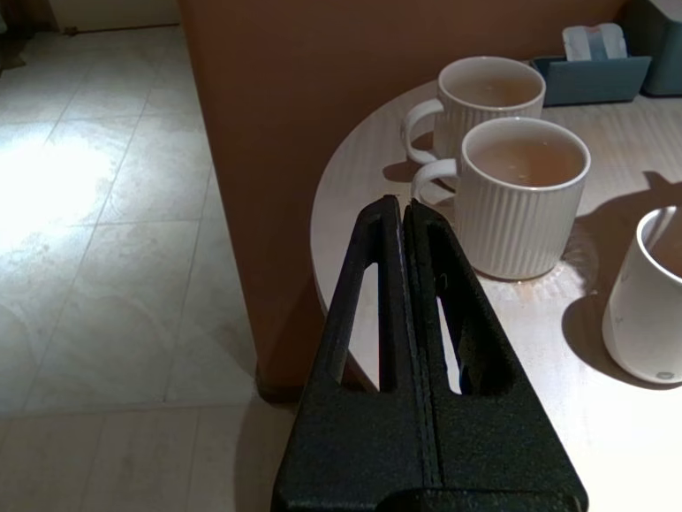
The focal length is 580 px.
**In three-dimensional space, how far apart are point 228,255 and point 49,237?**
~521 mm

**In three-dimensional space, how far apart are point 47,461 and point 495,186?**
~1119 mm

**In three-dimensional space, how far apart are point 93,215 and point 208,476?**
~893 mm

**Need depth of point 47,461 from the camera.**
~1148 mm

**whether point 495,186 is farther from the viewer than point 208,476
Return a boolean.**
false

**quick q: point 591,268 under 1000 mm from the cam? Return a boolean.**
true

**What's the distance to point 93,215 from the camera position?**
~1657 mm

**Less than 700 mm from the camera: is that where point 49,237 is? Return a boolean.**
false

